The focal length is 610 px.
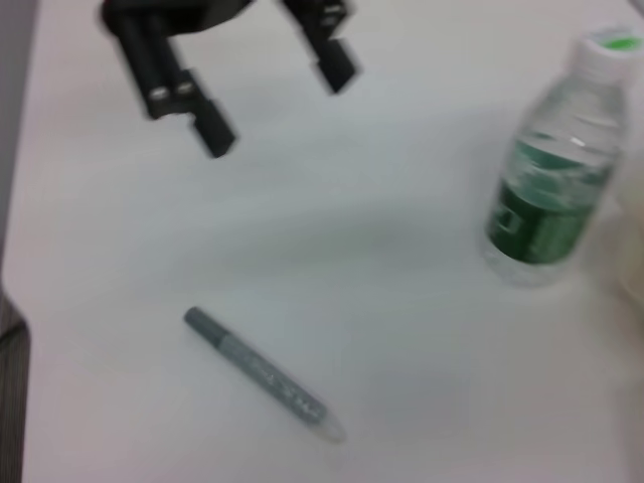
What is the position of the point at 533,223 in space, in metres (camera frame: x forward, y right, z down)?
(0.362, 0.121, -0.011)

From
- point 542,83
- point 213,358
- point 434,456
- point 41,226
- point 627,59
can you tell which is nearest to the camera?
point 627,59

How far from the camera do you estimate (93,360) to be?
388 millimetres

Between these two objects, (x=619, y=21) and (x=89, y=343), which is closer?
(x=89, y=343)

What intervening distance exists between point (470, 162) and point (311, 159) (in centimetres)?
12.8

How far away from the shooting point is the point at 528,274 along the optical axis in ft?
1.312

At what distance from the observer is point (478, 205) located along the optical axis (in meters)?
0.461

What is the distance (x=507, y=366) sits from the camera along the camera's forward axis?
0.378m

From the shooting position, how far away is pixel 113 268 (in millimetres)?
433

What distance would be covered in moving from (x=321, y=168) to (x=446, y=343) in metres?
0.179

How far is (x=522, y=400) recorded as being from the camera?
36.4 centimetres

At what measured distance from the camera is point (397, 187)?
0.475 m

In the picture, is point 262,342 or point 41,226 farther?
point 41,226

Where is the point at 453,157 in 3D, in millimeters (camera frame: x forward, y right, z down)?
(494, 101, -69)

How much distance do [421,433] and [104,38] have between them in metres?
0.484

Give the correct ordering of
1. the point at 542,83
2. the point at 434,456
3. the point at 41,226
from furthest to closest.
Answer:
the point at 542,83 → the point at 41,226 → the point at 434,456

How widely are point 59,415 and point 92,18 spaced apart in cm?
42.9

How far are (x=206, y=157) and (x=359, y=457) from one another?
27.2 cm

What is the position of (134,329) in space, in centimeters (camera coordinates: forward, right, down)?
(40.1, -12.7, 5.7)

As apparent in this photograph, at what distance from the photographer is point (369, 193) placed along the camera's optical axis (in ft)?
1.547

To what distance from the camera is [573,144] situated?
321mm

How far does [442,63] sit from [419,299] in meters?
0.264

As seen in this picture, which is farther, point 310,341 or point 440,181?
point 440,181
